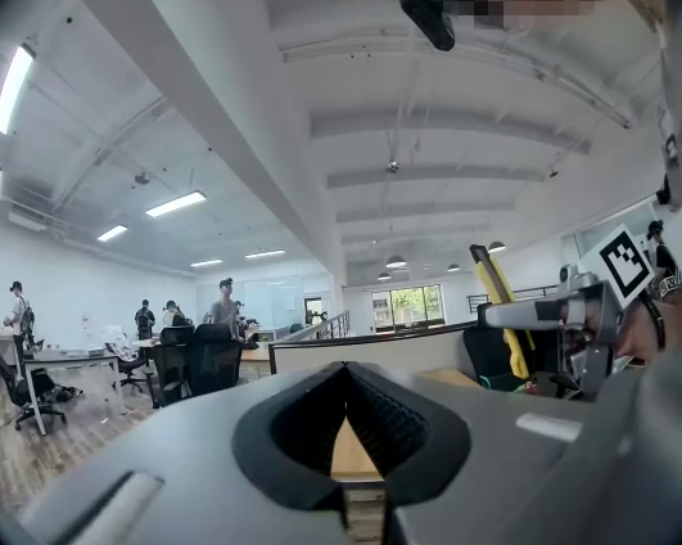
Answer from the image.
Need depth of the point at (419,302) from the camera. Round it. ~6.5 meters.
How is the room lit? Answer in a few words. Brightly, by ceiling lights and daylight
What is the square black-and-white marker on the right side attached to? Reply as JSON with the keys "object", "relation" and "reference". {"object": "square black-and-white marker", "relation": "on", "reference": "grey gripper device"}
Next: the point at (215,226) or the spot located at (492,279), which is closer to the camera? The spot located at (492,279).
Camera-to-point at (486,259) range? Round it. ~0.2 meters.
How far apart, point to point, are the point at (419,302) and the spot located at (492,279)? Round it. ~6.9 meters.
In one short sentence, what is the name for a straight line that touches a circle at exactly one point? It is called a tangent.
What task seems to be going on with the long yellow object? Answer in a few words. Handling it with a hand-held gripper
